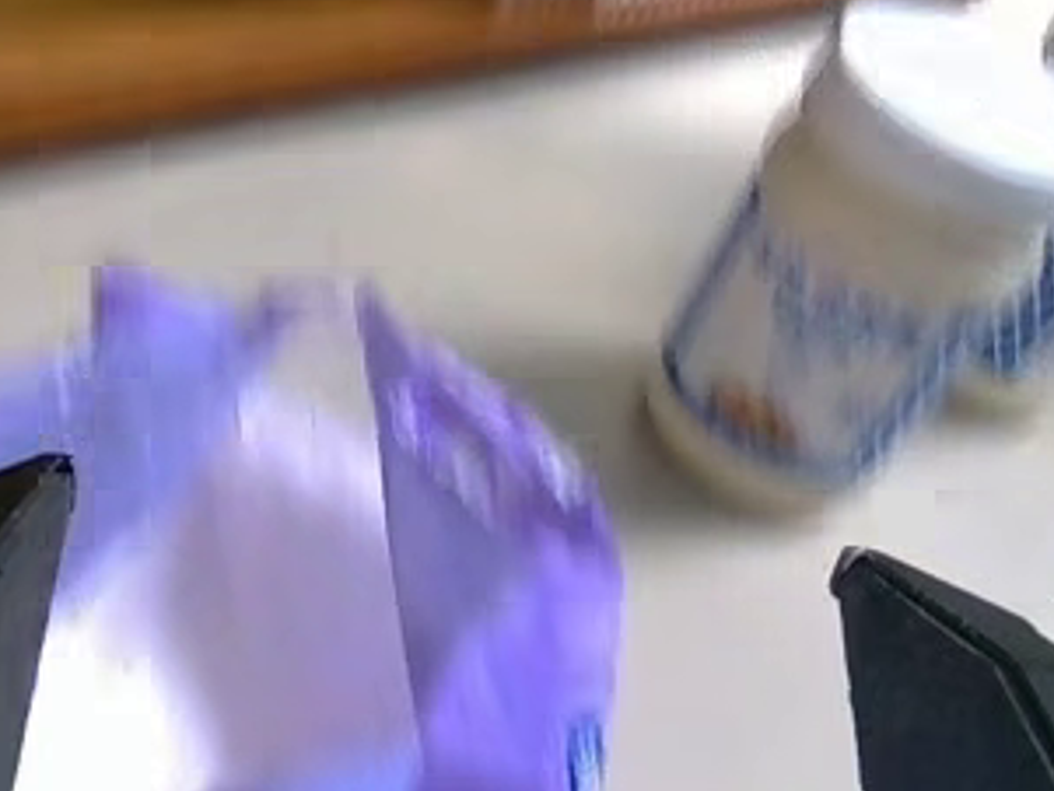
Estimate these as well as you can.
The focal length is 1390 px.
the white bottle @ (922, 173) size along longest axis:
4 in.
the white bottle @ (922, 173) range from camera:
10 in.
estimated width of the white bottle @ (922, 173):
2 in.
